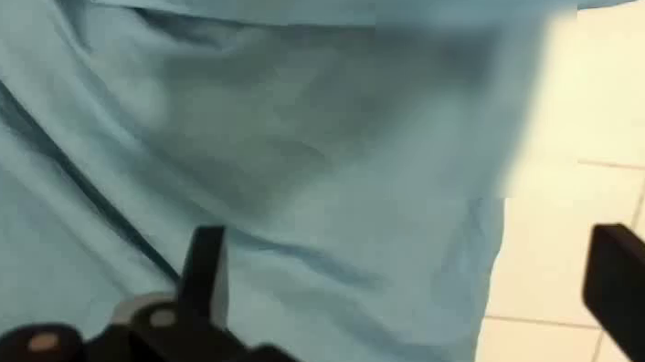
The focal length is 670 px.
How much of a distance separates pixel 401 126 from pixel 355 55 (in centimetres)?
5.1

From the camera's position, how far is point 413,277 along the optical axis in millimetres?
431

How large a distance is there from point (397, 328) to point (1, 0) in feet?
1.01

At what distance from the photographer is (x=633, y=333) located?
0.470 ft

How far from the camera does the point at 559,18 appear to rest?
1.266 ft

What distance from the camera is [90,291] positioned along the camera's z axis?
0.41 meters

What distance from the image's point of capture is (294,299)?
0.43 meters

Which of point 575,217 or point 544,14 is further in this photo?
point 575,217

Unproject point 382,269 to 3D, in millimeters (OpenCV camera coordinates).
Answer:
(37, 56, 428)

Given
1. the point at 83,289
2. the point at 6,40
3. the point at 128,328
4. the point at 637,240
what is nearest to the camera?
the point at 128,328

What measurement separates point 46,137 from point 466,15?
24.9 centimetres

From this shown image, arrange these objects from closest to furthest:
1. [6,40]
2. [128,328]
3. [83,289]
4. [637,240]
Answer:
[128,328] → [637,240] → [6,40] → [83,289]

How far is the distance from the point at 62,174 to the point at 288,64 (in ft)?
0.49

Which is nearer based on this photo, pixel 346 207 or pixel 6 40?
pixel 6 40

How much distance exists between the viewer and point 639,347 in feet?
0.46

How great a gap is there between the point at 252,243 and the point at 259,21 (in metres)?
0.14

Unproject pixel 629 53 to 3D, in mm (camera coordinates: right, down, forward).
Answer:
(177, -75, 400)

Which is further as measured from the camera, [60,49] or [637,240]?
[60,49]

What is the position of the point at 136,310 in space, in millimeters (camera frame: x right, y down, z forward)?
(-33, 23, 116)

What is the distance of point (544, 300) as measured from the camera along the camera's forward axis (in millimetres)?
457

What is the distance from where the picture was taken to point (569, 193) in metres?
0.43

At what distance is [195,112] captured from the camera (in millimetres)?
379

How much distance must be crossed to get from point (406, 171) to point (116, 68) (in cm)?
17.8
